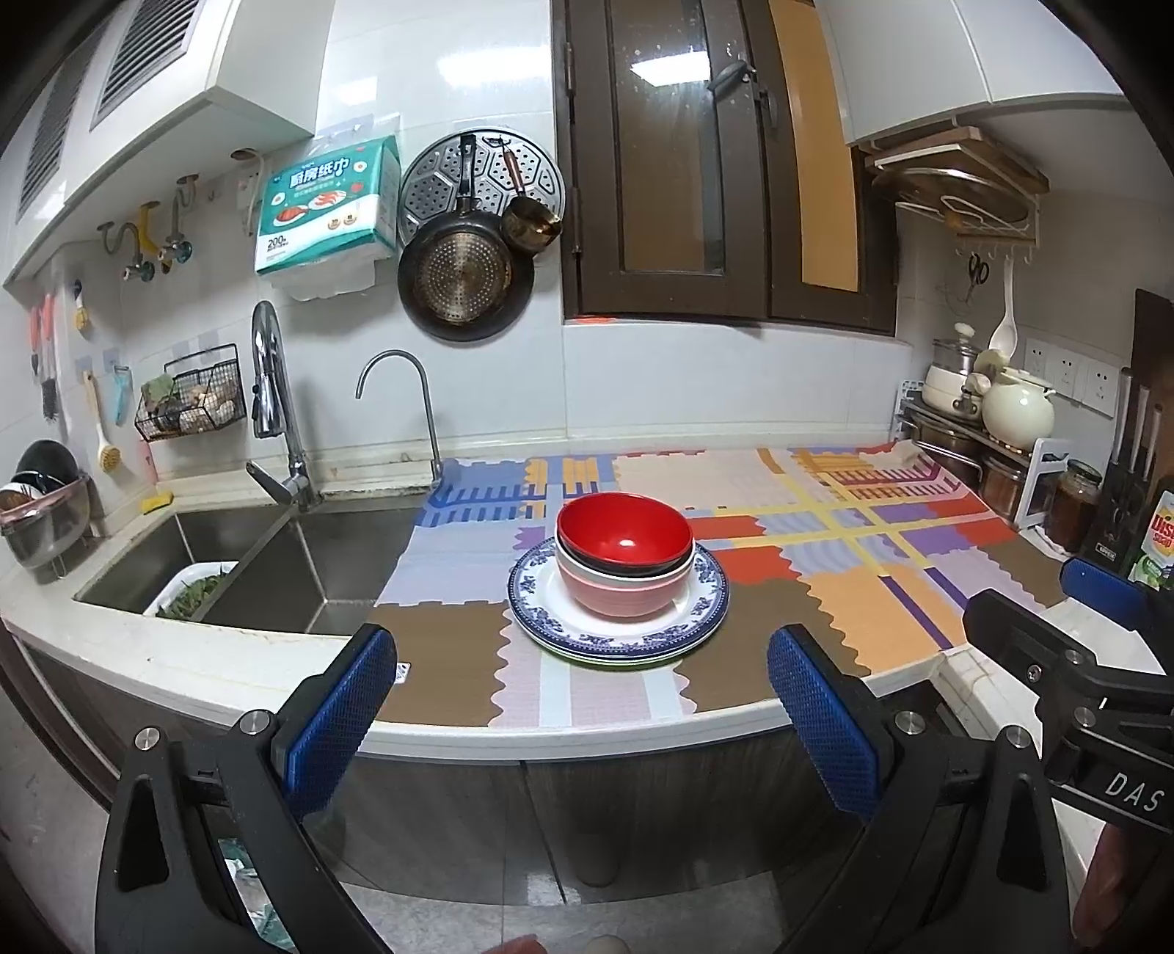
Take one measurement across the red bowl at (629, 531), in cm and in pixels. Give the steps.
Physical size: about 12.1 cm
Edges: (557, 520), (692, 541)
Apparent size = sqrt((692 - 557)^2 + (541 - 520)^2) = 137 px
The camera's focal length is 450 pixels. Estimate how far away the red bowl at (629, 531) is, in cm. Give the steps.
Distance from the camera = focal length * physical size / apparent size = 450 * 12.1 / 137 = 39.7 cm
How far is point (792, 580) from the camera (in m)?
0.46
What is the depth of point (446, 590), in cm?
47.3
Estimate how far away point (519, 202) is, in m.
0.56
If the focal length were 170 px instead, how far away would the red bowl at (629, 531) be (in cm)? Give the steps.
Distance from the camera = focal length * physical size / apparent size = 170 * 12.1 / 137 = 15.0 cm
